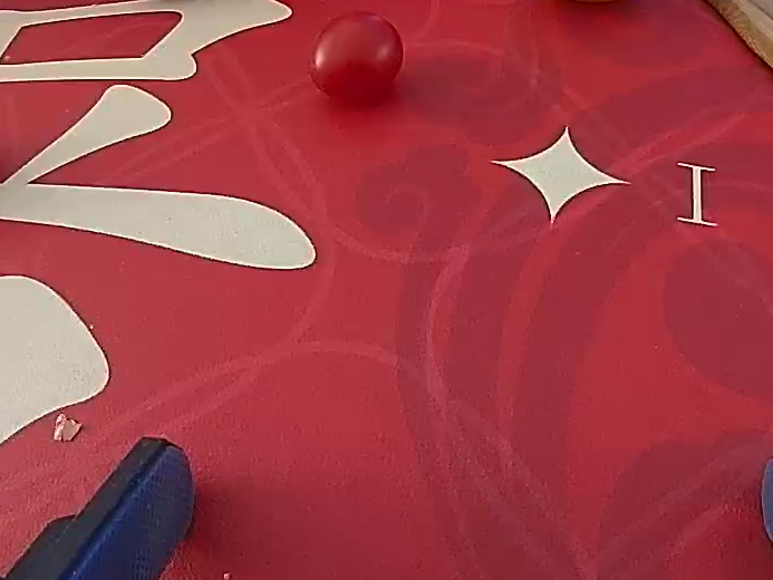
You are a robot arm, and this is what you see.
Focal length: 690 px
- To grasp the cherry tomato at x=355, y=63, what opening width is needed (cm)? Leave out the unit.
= 2.1
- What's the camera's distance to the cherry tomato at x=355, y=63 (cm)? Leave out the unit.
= 15.8
